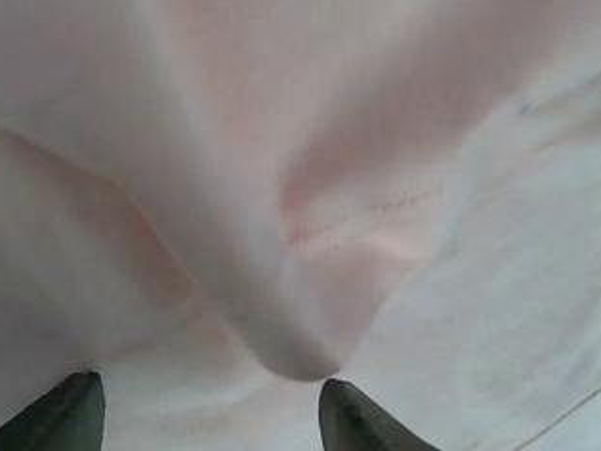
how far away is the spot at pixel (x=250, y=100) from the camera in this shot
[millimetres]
Approx. 143 millimetres
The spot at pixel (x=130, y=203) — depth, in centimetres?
Approx. 14 centimetres
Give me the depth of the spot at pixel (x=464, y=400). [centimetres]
Approx. 21 centimetres
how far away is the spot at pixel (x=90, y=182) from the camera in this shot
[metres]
Approx. 0.13 metres
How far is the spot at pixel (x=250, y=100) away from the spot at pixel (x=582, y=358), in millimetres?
Approx. 140 millimetres
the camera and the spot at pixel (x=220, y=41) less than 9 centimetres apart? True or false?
False
